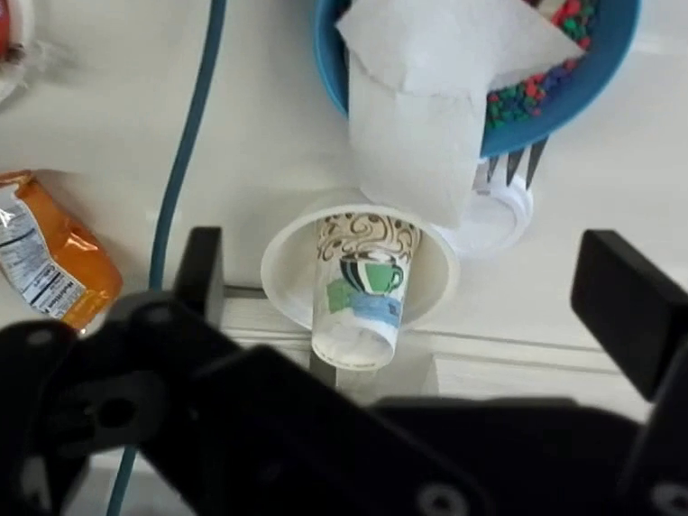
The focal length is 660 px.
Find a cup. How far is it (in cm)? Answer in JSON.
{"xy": [366, 242], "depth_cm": 51.0}
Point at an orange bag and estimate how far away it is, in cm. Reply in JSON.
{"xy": [26, 237], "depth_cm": 52.9}
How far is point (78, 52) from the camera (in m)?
0.481
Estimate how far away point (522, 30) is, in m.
0.378
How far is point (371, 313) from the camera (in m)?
0.476
